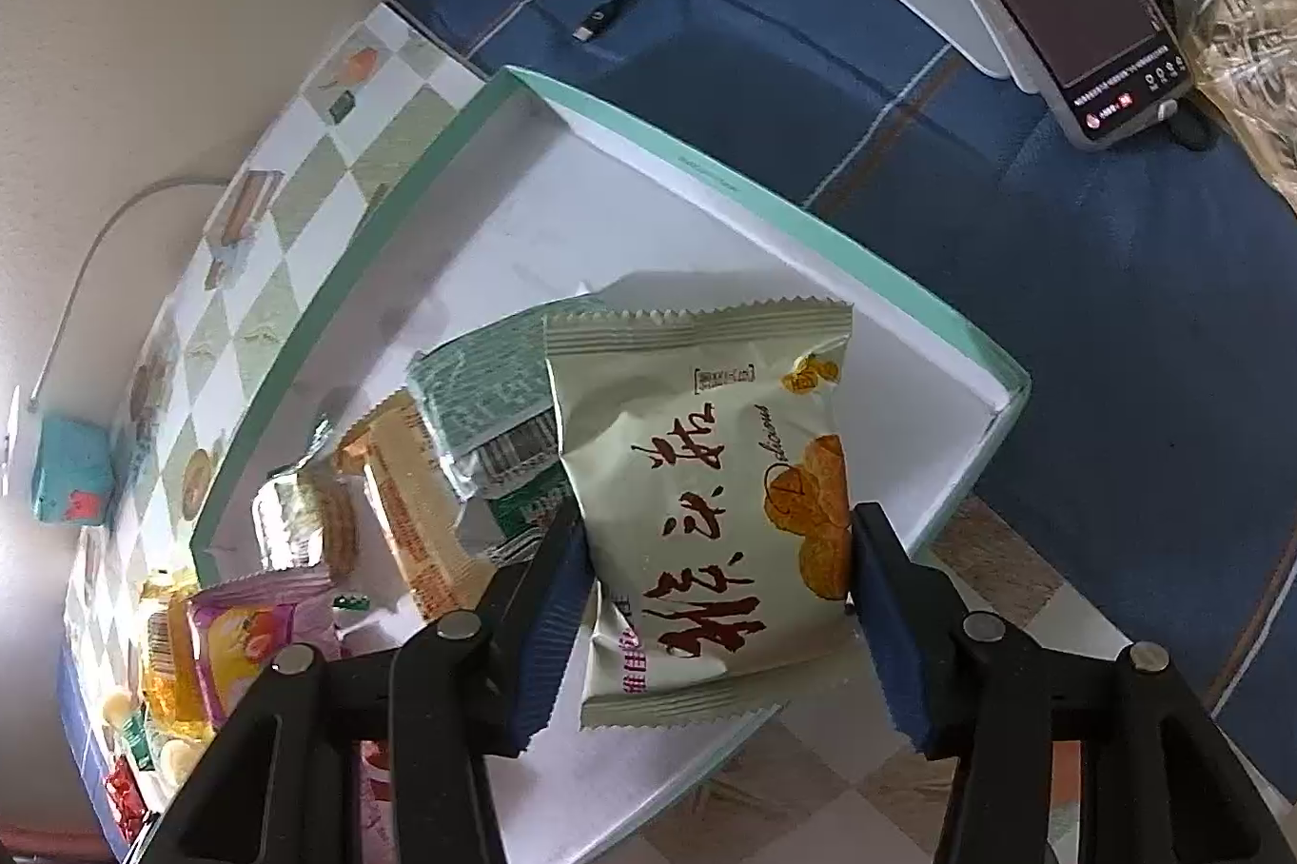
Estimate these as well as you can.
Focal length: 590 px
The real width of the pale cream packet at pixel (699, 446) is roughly 50 mm.
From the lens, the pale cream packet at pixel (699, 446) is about 110 mm away.
